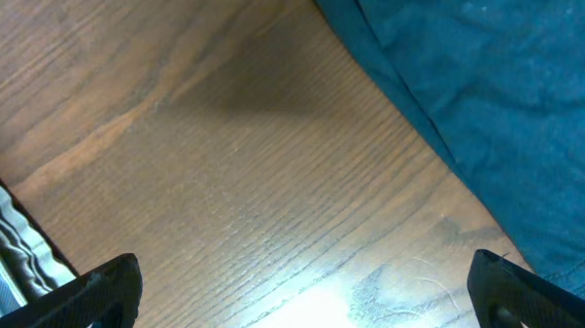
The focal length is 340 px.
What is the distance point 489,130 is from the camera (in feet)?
0.733

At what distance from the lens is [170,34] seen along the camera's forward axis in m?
0.239

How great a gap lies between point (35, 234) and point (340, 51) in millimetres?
252

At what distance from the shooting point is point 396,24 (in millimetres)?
227

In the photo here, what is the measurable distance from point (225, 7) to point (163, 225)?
0.161 metres

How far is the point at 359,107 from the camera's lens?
0.231 meters

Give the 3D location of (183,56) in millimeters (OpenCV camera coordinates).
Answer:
(-77, -77, 238)

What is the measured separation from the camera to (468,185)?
225 mm

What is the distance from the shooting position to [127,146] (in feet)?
0.784

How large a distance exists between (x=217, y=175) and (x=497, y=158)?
193 millimetres

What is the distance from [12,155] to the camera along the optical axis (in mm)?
243

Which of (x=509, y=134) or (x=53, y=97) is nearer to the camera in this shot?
(x=509, y=134)

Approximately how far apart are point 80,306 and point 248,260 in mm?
164

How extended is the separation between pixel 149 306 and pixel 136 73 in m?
0.165

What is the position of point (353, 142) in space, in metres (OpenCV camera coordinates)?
(0.043, -0.015, 0.230)

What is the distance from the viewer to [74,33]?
243 millimetres

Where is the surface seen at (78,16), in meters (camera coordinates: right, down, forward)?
(-0.155, -0.107, 0.243)

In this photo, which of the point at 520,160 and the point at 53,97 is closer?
the point at 520,160

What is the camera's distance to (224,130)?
23.5 cm

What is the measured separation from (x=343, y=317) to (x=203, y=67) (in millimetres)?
199
